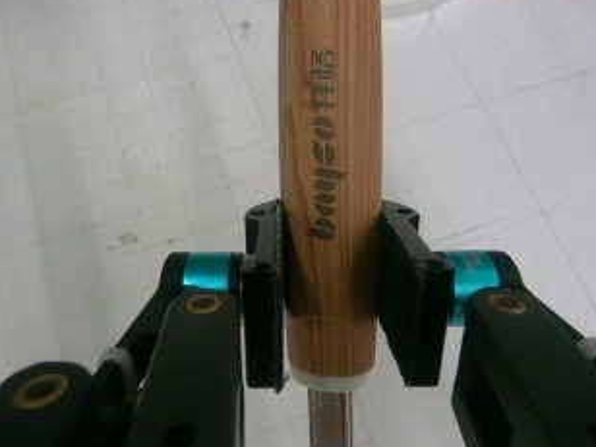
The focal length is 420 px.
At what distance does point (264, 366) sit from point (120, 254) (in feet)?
0.489

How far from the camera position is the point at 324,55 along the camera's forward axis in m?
0.085

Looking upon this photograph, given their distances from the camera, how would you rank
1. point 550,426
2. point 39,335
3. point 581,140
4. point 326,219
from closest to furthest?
point 550,426 → point 326,219 → point 39,335 → point 581,140

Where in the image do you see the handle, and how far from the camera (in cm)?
(329, 134), 8.6 cm

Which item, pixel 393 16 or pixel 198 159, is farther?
pixel 393 16

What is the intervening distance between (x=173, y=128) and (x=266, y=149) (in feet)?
0.172

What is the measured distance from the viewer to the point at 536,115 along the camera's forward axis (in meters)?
0.250

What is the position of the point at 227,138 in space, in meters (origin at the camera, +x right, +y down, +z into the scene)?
(-0.039, -0.047, 0.228)

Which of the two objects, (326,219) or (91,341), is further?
(91,341)

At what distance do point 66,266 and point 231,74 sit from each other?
5.37 inches

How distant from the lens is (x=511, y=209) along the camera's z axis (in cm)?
22.9

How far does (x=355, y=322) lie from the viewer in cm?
9.4

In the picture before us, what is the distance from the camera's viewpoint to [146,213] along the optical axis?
0.692 ft

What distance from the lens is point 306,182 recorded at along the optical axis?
0.293ft

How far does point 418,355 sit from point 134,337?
0.051 meters

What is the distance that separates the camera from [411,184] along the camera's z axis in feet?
0.750

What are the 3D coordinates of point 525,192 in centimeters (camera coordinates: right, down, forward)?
(12.4, -1.7, 23.3)

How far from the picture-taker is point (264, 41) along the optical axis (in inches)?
9.88
